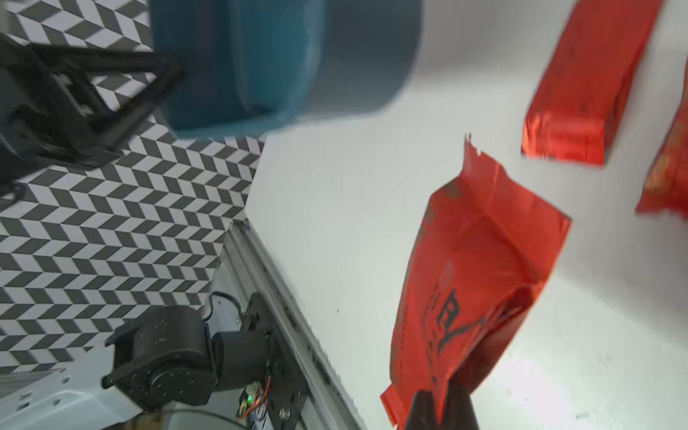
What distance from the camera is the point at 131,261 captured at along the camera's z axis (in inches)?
26.80

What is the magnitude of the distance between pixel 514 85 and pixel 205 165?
1.810ft

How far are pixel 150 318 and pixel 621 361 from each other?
1.406ft

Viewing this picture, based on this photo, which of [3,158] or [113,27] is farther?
[113,27]

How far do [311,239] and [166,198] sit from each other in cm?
35.1

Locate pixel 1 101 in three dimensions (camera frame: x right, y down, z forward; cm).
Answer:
(-20.2, -6.6, 25.2)

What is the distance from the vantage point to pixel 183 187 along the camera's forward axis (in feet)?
2.147

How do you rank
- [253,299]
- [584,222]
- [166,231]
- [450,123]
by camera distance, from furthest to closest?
[166,231], [253,299], [450,123], [584,222]

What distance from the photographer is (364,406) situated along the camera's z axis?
301mm

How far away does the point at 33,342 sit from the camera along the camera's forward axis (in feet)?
2.251

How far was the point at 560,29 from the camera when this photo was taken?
0.202 metres

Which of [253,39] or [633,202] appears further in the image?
[253,39]

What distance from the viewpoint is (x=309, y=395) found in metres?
0.373

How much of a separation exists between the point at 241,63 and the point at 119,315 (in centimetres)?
58.7

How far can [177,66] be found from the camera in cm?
29.9

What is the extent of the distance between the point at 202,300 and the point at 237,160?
287 millimetres

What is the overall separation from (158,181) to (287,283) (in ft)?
1.071

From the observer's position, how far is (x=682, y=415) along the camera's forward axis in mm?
131

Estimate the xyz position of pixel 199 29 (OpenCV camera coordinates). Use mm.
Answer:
(-115, -144, 308)

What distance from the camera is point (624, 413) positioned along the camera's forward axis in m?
0.150

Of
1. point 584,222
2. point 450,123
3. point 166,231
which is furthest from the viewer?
point 166,231

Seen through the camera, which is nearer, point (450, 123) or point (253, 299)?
point (450, 123)

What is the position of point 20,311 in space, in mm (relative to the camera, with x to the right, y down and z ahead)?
(-488, 136, 653)
